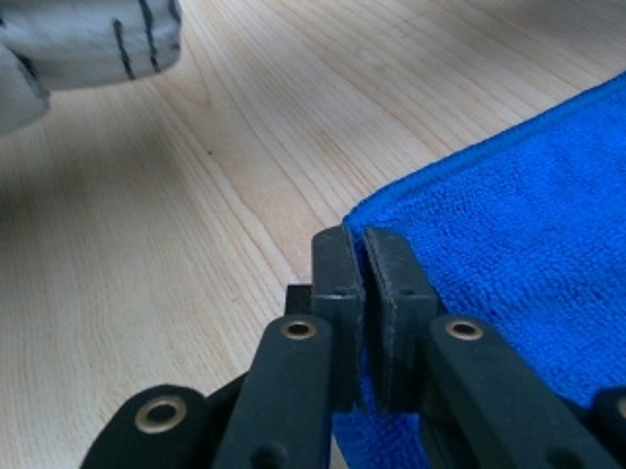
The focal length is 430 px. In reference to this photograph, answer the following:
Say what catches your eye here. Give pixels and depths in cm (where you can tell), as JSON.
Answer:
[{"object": "cloth", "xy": [591, 196], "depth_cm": 13.9}, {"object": "patterned sleeve", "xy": [30, 47]}]

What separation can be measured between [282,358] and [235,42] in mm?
186

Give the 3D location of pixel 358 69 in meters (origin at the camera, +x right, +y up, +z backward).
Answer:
(0.020, 0.072, -0.185)

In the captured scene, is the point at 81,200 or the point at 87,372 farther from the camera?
the point at 81,200

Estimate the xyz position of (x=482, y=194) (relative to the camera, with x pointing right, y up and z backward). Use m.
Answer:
(0.054, 0.013, -0.134)

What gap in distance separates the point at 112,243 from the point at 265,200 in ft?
0.186

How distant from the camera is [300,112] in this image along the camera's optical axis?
175mm

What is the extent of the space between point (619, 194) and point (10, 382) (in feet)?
0.662

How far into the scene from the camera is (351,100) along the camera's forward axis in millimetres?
175

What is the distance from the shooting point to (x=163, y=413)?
0.058 metres

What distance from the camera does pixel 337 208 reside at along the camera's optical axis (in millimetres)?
148

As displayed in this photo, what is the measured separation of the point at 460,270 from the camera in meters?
0.118

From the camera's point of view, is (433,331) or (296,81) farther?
(296,81)

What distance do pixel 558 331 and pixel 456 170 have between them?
62 mm

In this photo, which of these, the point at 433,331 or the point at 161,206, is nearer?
the point at 433,331

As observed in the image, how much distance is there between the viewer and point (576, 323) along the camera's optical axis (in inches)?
4.00

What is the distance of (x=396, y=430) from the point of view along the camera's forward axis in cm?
8.8

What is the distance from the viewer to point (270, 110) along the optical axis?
0.178 meters
